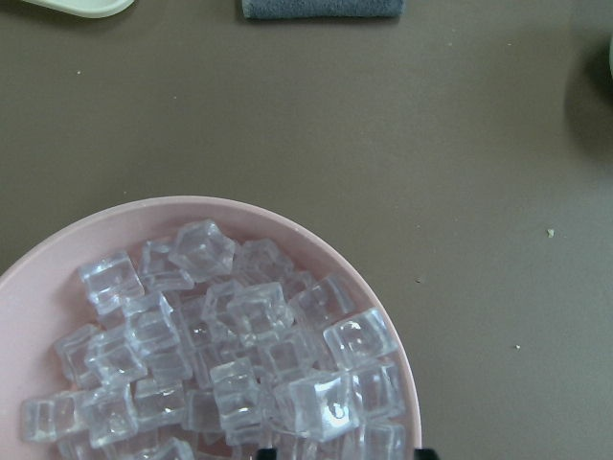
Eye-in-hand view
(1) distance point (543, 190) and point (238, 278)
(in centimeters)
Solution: 23.0 cm
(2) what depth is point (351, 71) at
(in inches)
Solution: 13.0 in
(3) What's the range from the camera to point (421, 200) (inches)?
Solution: 12.2 in
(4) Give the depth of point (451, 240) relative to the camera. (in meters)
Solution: 0.306 m
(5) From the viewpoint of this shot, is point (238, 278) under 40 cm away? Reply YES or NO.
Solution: YES
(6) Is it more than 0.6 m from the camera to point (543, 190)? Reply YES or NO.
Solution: NO
